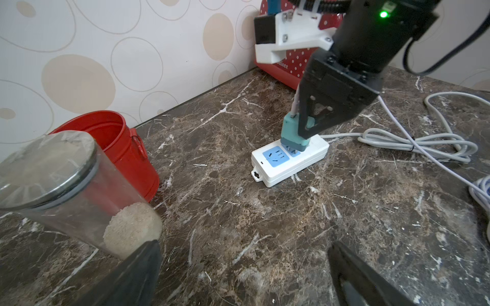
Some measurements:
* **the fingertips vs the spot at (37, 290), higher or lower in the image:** Higher
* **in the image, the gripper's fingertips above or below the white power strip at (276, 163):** Below
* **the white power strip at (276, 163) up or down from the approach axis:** Down
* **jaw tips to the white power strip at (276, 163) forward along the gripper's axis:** 16.8 cm
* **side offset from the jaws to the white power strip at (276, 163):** Right by 5.2 cm
